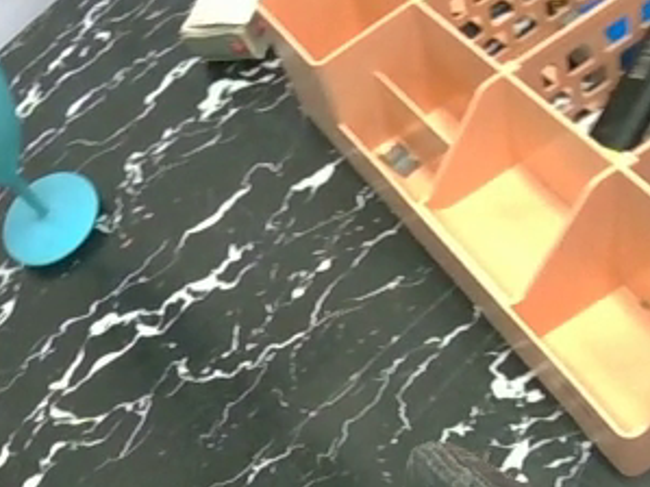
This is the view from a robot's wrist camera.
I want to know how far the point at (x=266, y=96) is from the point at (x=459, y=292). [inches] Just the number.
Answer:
9
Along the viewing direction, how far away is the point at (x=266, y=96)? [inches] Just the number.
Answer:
24
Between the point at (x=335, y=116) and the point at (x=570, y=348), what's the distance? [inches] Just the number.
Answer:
7
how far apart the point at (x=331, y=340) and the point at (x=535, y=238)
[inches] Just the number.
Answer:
5
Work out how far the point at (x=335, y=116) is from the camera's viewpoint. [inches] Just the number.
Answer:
20
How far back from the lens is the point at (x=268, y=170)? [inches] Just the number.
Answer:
22
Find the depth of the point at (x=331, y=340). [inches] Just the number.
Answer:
19
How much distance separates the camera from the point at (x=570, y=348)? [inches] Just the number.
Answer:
17
